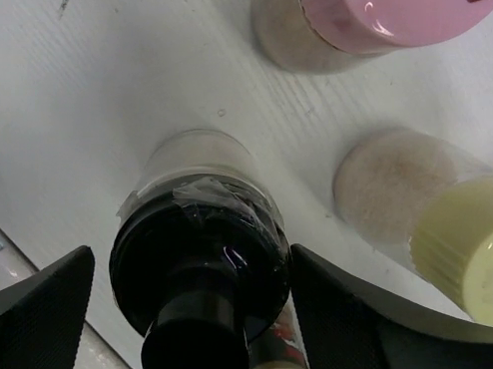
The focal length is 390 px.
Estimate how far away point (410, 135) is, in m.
0.20
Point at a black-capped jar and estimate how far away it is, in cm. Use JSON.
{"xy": [202, 281], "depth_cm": 10.0}
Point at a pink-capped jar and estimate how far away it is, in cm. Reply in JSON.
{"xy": [366, 2], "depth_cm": 9.9}
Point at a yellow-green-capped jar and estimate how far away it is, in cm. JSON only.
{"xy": [456, 241], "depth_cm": 12.8}
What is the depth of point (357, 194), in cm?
20.4
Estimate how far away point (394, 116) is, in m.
0.21
